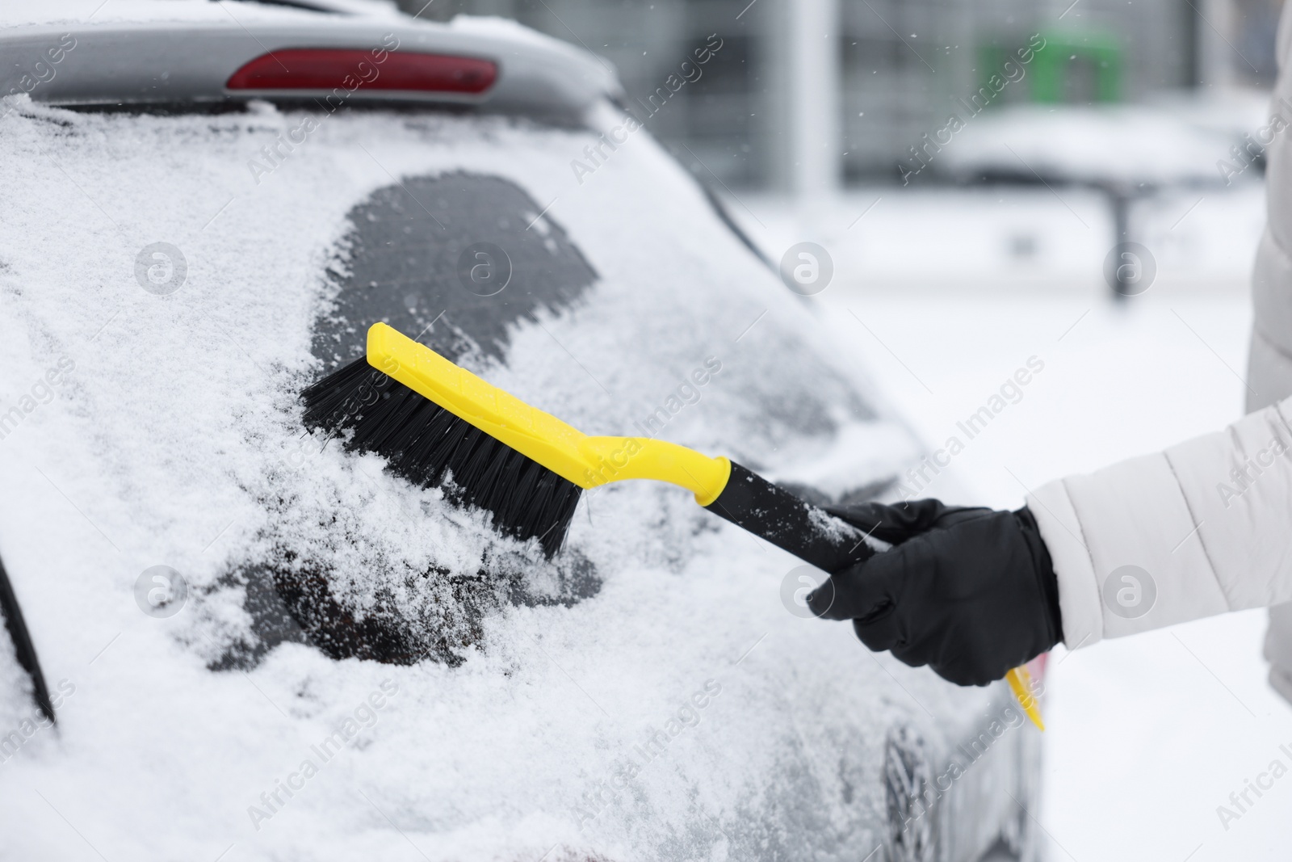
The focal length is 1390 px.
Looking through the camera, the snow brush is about 83.0 centimetres away.
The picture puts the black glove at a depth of 88.2 centimetres.
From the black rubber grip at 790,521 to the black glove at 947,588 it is 11.5 centimetres.
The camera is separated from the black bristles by 82.1 centimetres.
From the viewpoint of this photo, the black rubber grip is 85.6 centimetres away.
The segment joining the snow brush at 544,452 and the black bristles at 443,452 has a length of 6.0 centimetres.
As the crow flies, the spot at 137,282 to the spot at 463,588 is 25.1 centimetres.
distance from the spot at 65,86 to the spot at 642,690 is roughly 48.6 centimetres
